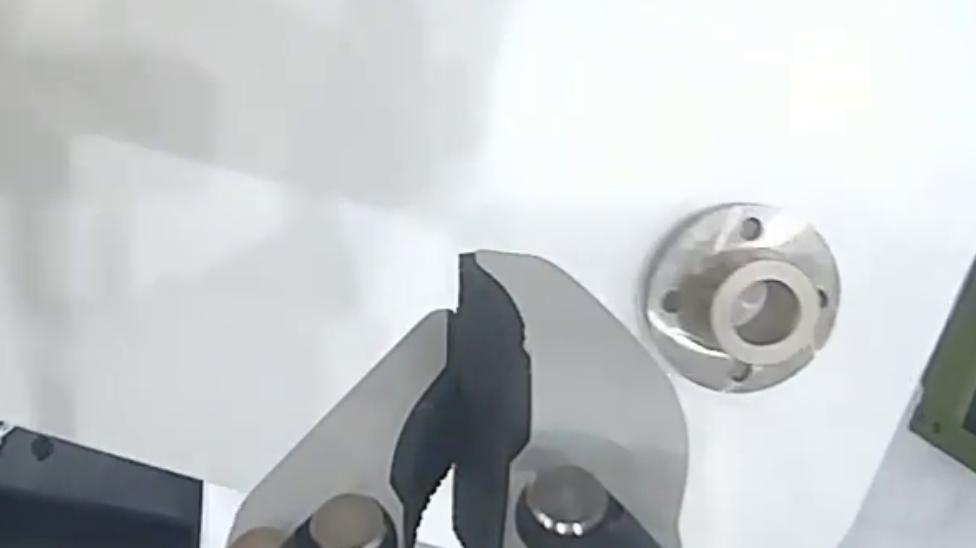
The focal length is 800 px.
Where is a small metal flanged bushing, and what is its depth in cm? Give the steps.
Location: (744, 283)
Endpoints: (643, 297), (839, 297)
Apparent span = 839 − 643 = 196 px
Physical span ≈ 6.0 cm
Depth = focal length × physical span / apparent span = 800 × 6.0 / 196 = 24.5 cm
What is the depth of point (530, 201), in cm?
23.4
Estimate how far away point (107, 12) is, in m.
0.223
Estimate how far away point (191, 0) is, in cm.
22.2
